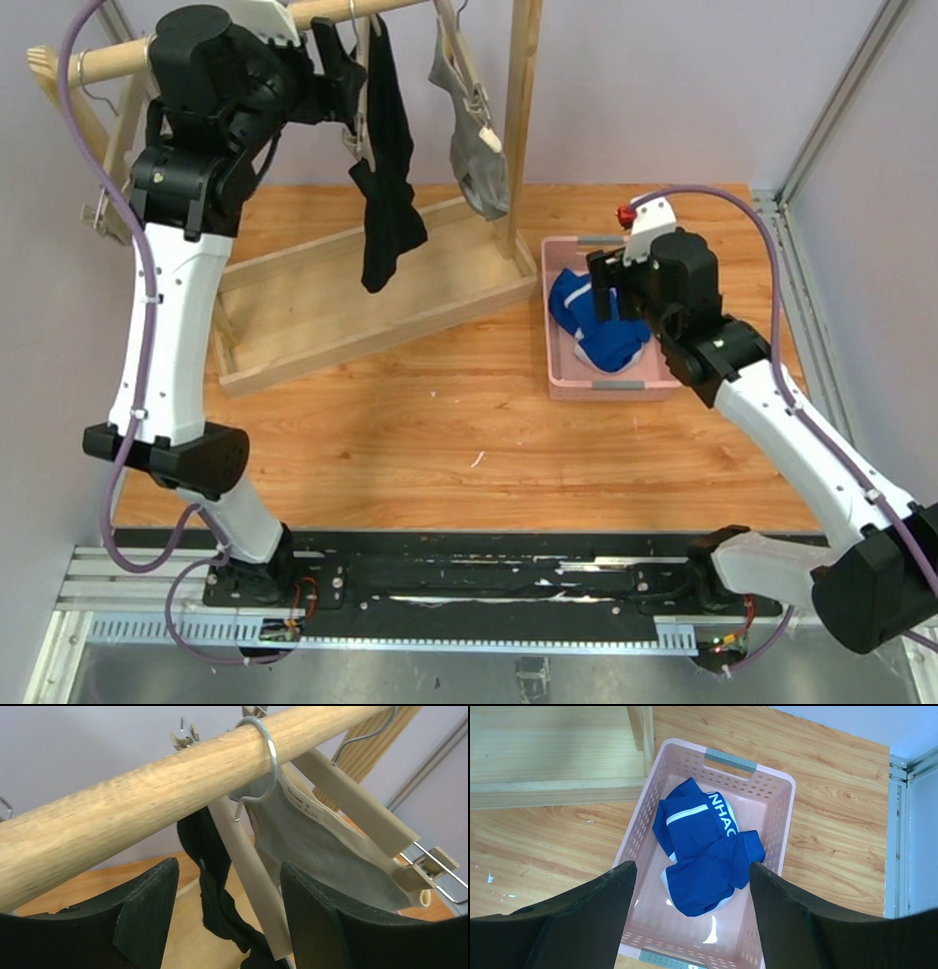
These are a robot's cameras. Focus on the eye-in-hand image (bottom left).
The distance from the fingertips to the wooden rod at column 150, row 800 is 6.8 cm.
